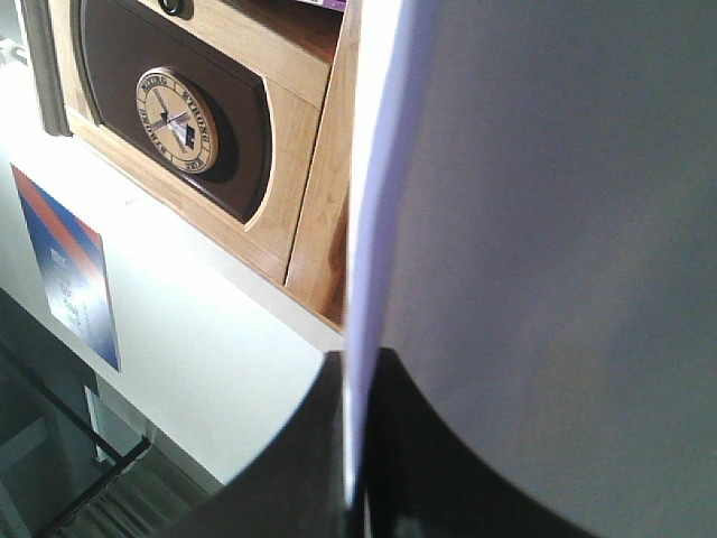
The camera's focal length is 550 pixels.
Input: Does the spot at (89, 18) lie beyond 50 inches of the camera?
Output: no
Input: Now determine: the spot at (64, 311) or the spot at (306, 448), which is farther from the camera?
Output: Of the spot at (64, 311) and the spot at (306, 448), the one farther from the camera is the spot at (64, 311).
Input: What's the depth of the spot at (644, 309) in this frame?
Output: The spot at (644, 309) has a depth from the camera of 10.4 inches.
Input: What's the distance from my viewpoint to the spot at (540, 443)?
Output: The camera depth at the spot at (540, 443) is 11.1 inches.
